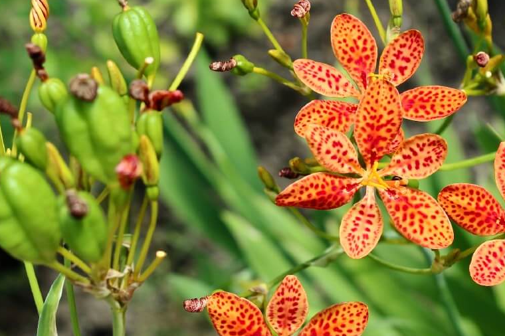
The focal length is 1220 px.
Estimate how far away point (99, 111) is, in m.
0.276
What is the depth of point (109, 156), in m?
0.281
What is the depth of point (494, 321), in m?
0.523
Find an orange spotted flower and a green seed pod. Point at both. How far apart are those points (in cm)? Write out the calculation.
Orange spotted flower: pixel (373, 176), depth ≈ 33.5 cm
Green seed pod: pixel (18, 210), depth ≈ 27.4 cm
Gap across the image ≈ 8.5 cm
Depth gap = 33.5 - 27.4 = 6.1 cm
Straight-line distance = sqrt(gap across the image^2 + depth gap^2) = sqrt(8.5^2 + 6.1^2) = 10.5 cm
